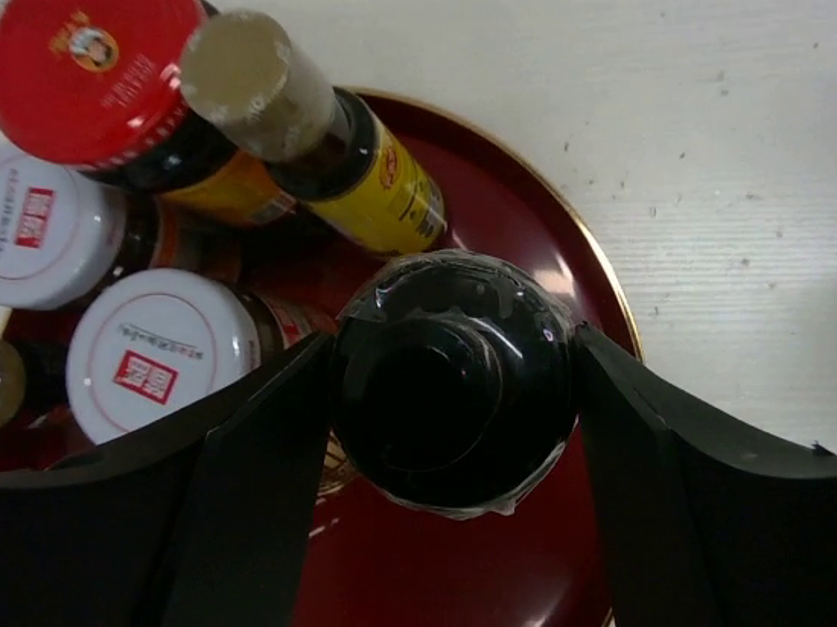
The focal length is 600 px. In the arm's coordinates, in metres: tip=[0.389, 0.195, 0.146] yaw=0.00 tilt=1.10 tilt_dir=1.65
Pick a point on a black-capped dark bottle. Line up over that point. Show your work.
Black-capped dark bottle: at (449, 384)
Going straight down, the gripper lands at: (454, 344)
Error right in the picture ≈ 0.007 m
Error up in the picture ≈ -0.010 m
Picture right, in the arm's axes = (cos(yaw), sin(yaw)) = (cos(0.00), sin(0.00)) = (1.000, 0.000)
Picture up, in the arm's axes = (-sin(yaw), cos(yaw)) = (0.000, 1.000)
Move = error right × picture right + error up × picture up = 0.007 × (1.000, 0.000) + (-0.010) × (0.000, 1.000) = (0.007, -0.010) m
Target = tip + move = (0.389, 0.195) + (0.007, -0.010) = (0.396, 0.185) m
Length of the move = √(0.007² + (-0.010)²) = 0.012 m
Lined up before the move (within 0.02 m)? 0.012 < 0.02, so yes
